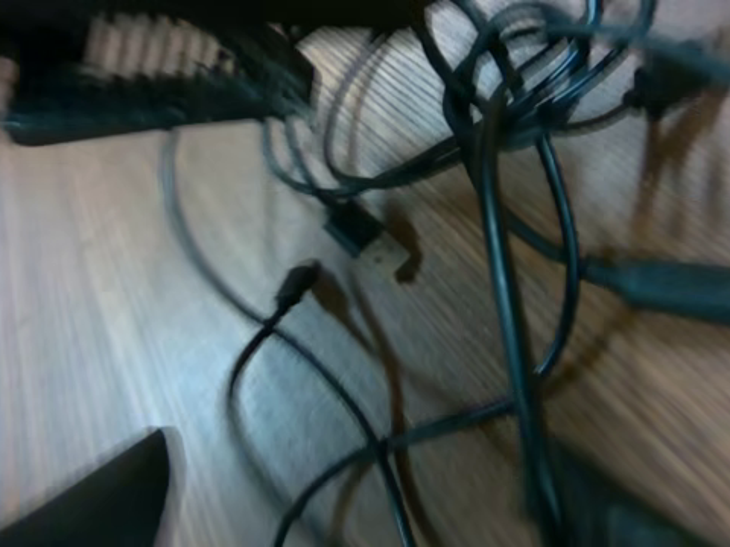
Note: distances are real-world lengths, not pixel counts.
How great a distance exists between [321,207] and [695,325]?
0.126 m

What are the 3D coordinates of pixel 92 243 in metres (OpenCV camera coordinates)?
(-0.147, -0.016, 0.261)

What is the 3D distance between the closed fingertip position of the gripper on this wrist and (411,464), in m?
0.057

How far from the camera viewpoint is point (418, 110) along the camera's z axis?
182mm

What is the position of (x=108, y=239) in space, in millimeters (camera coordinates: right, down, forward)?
(-134, -18, 254)

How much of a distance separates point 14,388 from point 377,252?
22.1cm

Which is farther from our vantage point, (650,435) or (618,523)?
(650,435)

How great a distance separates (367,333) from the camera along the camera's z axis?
6.49 inches

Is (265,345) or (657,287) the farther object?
(265,345)

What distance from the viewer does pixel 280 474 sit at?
165 millimetres

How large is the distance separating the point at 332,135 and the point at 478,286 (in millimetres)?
90

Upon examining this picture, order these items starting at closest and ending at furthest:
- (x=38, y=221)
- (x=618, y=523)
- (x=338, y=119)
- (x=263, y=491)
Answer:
(x=618, y=523)
(x=263, y=491)
(x=338, y=119)
(x=38, y=221)

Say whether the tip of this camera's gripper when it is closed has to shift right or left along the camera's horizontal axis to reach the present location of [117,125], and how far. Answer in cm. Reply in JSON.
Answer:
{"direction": "left", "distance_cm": 5.9}

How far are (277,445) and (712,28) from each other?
185mm

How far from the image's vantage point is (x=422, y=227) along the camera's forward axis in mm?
167

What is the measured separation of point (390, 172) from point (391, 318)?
5.4cm

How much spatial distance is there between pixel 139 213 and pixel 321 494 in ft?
0.555

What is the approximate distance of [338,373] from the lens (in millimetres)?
166

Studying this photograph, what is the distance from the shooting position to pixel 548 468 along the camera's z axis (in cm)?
8.5

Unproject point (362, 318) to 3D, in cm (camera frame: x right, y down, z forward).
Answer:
(-0.1, 1.5, 16.7)

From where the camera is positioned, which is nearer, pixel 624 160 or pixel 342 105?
pixel 624 160

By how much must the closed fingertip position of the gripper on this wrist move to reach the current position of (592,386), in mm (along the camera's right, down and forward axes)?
(61, -5, 34)

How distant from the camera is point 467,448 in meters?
0.139

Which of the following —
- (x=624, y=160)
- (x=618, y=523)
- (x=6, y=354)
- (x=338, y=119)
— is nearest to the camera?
(x=618, y=523)

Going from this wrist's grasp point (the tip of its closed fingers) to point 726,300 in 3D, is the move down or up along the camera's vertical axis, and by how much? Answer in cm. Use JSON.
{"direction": "up", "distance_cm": 2.8}

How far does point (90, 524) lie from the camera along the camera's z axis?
63mm

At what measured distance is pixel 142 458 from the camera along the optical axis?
7.8 centimetres
